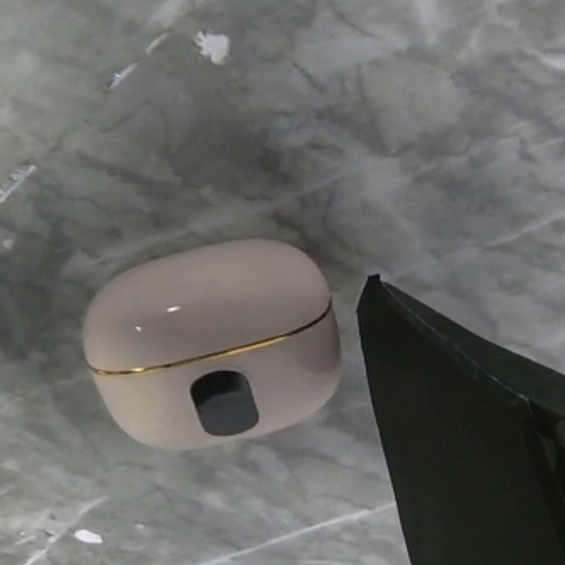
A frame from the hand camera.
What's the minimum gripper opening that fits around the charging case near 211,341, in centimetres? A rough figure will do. About 5 cm.
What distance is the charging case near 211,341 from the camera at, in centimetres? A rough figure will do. About 13 cm.
